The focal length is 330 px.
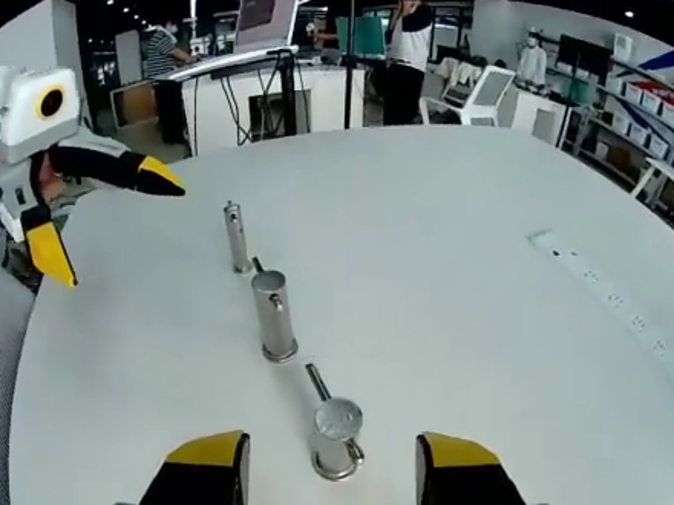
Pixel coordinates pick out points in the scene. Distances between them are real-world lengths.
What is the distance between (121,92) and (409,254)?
5.311 m

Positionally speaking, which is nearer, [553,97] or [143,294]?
[143,294]

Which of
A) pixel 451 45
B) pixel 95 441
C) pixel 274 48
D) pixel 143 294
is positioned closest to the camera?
pixel 95 441

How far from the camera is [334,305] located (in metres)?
0.255

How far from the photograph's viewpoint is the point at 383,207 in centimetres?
38.7

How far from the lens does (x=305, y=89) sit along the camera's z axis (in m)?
1.902

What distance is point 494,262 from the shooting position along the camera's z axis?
31.0cm

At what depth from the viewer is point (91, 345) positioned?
20.7 cm

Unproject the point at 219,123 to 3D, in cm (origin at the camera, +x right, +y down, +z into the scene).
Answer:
(-72.1, -84.3, 185.7)

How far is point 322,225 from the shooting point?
349 millimetres

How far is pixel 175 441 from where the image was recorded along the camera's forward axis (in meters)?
0.155

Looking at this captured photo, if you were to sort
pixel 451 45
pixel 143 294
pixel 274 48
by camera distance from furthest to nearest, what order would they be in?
1. pixel 451 45
2. pixel 274 48
3. pixel 143 294

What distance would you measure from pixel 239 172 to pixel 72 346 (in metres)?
0.343

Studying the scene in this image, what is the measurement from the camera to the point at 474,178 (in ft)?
1.602

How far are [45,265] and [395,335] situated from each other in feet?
0.820

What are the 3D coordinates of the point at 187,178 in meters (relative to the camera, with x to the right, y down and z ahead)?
(-0.229, -0.122, 0.461)

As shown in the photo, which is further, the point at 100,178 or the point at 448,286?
the point at 448,286

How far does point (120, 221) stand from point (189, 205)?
0.335 feet

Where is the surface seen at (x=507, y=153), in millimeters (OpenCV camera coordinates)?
(380, -230, 631)

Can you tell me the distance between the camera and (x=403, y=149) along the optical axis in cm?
56.9

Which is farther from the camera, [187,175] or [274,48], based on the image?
[274,48]

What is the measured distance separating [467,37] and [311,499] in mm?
6507
